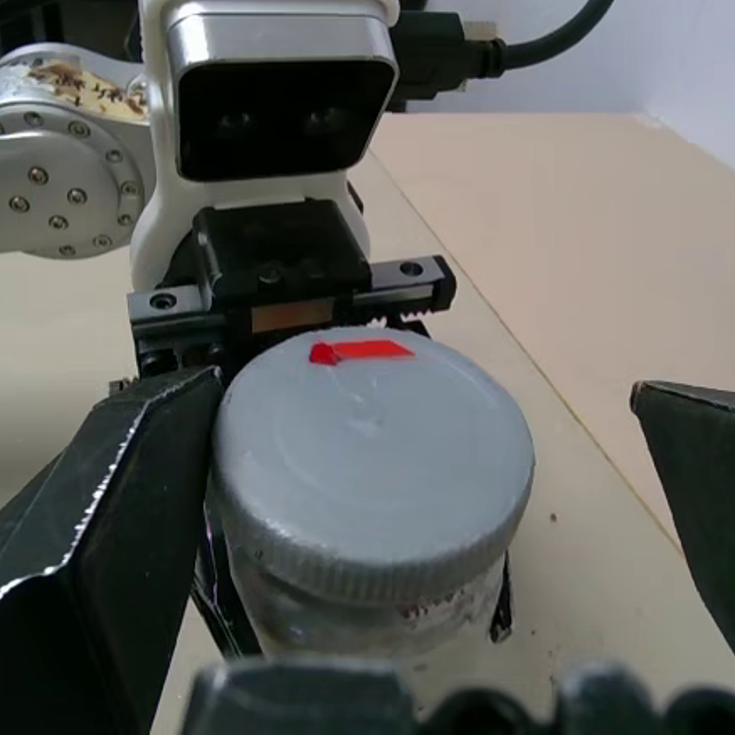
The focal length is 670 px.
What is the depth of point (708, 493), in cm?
8.3
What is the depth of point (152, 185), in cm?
19.2
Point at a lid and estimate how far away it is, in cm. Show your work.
Location: (375, 470)
Edges: (216, 459), (532, 471)
Size in pixels = sqrt((532 - 216)^2 + (471 - 459)^2) = 316 px
Physical size ≈ 4.4 cm
Depth = focal length * physical size / size in pixels = 670 * 4.4 / 316 = 9.3 cm
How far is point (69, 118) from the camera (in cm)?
18.0
